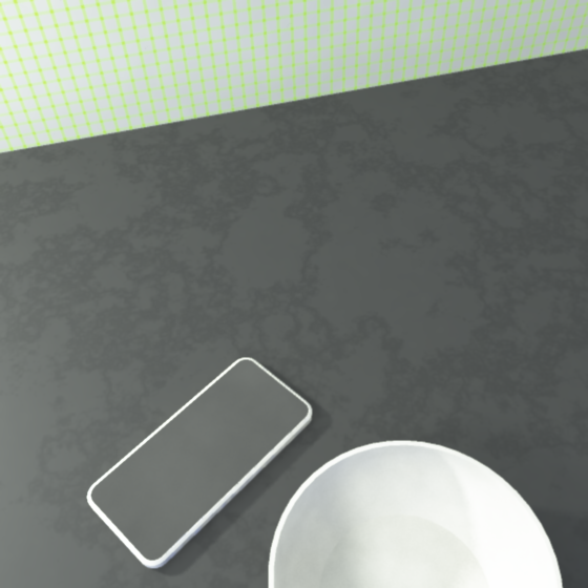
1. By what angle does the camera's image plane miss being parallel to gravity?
51 degrees.
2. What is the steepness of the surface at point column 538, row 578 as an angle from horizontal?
72 degrees.
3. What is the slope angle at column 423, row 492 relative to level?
49 degrees.
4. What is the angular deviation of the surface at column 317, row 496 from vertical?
17 degrees.
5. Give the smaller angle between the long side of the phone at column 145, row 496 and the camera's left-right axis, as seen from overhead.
47 degrees.
